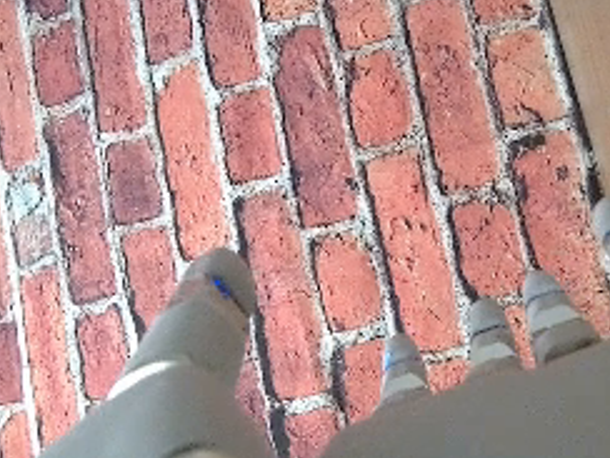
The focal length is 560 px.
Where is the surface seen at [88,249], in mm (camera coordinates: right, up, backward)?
(-220, -20, -632)

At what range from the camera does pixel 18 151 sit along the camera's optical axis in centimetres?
67.7

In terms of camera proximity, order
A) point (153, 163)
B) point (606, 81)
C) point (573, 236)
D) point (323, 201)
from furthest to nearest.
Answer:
point (153, 163) → point (323, 201) → point (573, 236) → point (606, 81)

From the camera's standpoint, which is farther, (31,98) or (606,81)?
(31,98)

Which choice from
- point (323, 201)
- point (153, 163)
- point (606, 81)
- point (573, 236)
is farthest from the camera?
point (153, 163)

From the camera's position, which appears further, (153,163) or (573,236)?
(153,163)

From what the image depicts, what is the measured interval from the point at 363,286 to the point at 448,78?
199 mm

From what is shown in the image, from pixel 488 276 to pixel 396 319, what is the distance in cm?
9.3

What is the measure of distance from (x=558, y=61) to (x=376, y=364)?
1.018ft

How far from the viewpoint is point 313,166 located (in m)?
0.553

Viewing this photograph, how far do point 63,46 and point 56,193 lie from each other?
0.494ft

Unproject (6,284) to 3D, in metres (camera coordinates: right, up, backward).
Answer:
(-0.327, -0.058, -0.689)

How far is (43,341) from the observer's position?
64.5 centimetres

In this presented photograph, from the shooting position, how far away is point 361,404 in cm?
51.8

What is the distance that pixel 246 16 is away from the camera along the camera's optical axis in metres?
0.593

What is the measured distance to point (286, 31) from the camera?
577mm

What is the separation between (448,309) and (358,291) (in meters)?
0.087

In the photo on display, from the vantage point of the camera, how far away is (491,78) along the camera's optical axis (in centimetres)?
50.7

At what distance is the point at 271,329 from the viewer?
55.2 centimetres

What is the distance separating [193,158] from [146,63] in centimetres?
11.3

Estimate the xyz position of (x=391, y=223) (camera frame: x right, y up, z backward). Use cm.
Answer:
(8.5, 0.4, -52.3)

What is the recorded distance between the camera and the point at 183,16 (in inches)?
24.31

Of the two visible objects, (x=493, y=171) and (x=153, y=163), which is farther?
(x=153, y=163)
